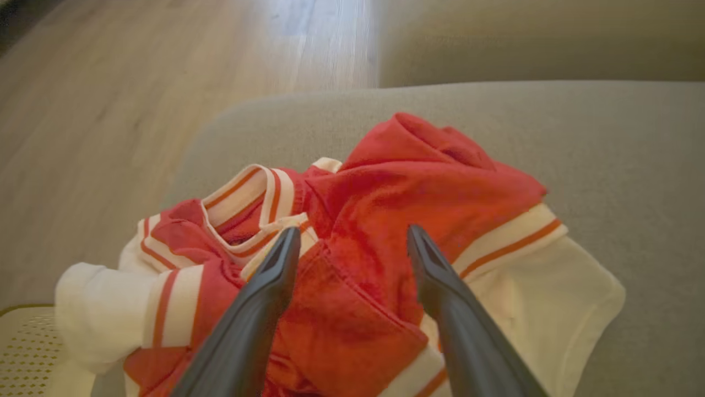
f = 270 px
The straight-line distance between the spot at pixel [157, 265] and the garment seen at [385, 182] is 5 in.
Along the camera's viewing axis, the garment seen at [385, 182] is 5 in out.
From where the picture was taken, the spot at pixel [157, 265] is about 6 in away.
